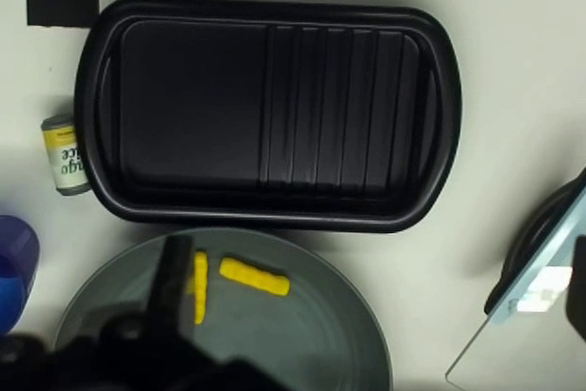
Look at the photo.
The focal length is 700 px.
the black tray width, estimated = 152 mm.
